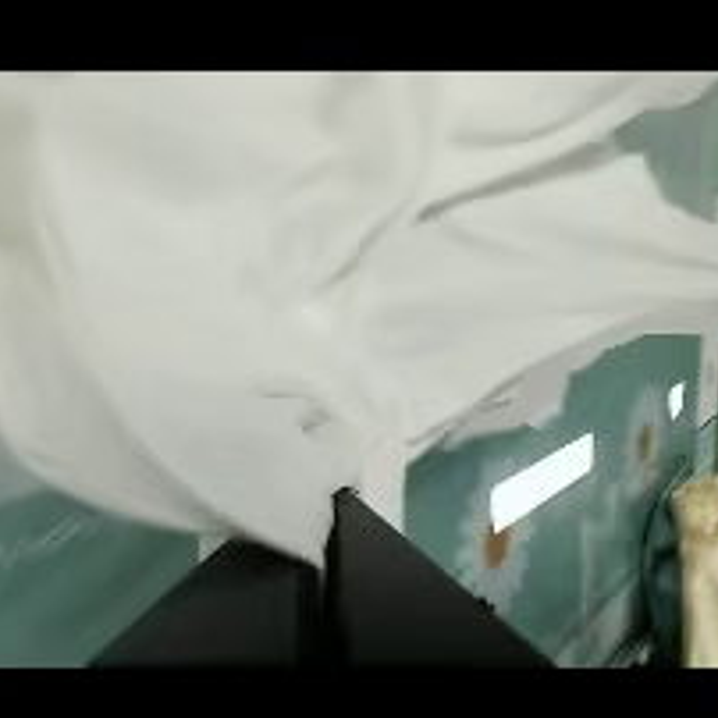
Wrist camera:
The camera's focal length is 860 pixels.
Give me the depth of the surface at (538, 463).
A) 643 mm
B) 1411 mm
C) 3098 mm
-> A)
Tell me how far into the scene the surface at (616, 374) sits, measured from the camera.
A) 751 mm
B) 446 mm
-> A)
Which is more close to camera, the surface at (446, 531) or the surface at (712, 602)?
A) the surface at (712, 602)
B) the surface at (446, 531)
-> B)
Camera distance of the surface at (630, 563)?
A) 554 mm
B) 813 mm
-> B)
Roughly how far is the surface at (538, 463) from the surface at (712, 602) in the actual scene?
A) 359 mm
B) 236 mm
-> A)
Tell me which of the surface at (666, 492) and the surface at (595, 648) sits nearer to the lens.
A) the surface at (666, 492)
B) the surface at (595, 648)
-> B)
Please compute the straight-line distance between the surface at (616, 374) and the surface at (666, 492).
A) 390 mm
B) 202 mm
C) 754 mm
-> B)
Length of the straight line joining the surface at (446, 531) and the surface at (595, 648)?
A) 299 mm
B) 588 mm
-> A)
